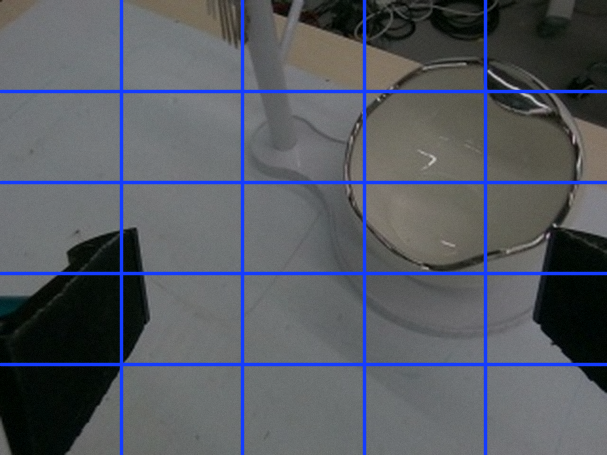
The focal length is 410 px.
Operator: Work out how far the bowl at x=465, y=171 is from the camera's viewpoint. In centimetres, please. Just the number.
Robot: 29.2
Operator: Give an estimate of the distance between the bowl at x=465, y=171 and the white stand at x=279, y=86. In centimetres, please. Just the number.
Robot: 14.4
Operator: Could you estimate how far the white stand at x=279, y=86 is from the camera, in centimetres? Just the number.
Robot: 28.8
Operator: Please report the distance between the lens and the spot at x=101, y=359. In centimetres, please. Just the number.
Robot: 7.3
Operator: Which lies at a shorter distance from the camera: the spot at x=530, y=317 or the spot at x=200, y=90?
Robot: spot at x=530, y=317
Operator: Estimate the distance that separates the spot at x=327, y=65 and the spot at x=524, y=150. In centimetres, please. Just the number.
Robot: 23.2
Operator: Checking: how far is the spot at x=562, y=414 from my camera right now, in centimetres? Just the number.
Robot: 24.7
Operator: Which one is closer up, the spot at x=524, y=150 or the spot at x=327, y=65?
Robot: spot at x=524, y=150
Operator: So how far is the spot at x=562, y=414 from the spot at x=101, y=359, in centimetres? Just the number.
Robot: 27.3
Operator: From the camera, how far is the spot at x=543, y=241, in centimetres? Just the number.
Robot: 20.4
